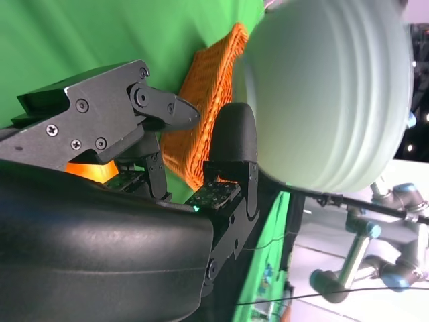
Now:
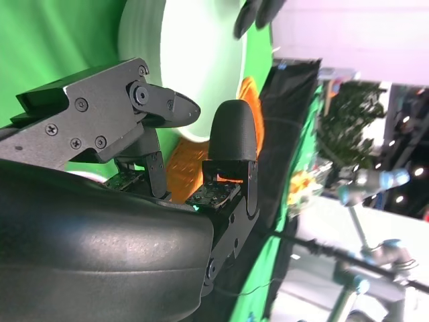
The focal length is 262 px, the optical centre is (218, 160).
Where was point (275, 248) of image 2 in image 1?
[286, 204]
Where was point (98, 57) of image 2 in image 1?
[76, 8]
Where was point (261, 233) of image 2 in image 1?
[270, 190]
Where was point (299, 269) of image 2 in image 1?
[312, 223]
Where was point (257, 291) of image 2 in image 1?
[272, 244]
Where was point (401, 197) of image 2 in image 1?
[411, 146]
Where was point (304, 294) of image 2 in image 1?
[319, 245]
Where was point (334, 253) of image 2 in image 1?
[344, 200]
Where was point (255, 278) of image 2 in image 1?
[269, 232]
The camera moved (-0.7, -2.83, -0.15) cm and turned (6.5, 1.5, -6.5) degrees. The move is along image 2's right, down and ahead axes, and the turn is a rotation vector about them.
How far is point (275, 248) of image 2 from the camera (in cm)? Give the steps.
Same point in image 1: (286, 204)
Lens distortion: small
With the camera's turn undone = (286, 204) rotated by (-6.5, -1.5, 6.5) degrees = (273, 242)
Disparity in y = 242 − 248 = -6 px, too small to triangulate
Depth by eye ≈ 98.4 cm
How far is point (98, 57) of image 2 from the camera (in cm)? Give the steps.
Same point in image 1: (76, 8)
Lens distortion: small
With the camera's turn undone = (76, 8) rotated by (-6.5, -1.5, 6.5) degrees = (92, 29)
Disparity in y = 29 − 57 = -28 px
Pixels from centre = 29 − 160 = -131 px
Depth = (focal length × move down − pixels from centre × move ahead) / disparity = (262 × (-2.83) − (-131) × (-0.15)) / (-28) = (-741.46 − 19.65) / (-28) = -761.11 / (-28) = 27.2 cm
